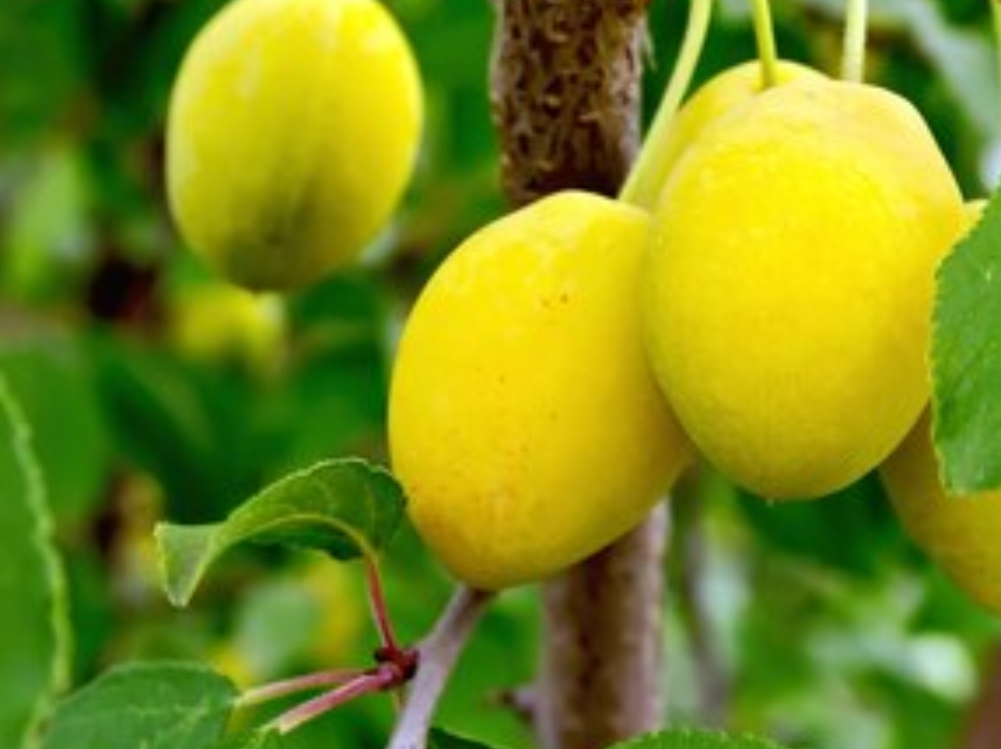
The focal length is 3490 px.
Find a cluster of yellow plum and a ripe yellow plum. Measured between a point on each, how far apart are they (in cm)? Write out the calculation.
Cluster of yellow plum: at (719, 351), depth ≈ 33.8 cm
Ripe yellow plum: at (799, 285), depth ≈ 33.8 cm
Difference across the image ≈ 1.0 cm
Depth difference = 33.8 − 33.8 = 0.0 cm
Straight-line distance = √(difference across the image² + depth difference²) = √(1.0² + 0.0²) = 1.0 cm
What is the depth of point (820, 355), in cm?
33.8
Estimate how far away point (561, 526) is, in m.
0.35
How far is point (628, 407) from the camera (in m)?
0.35
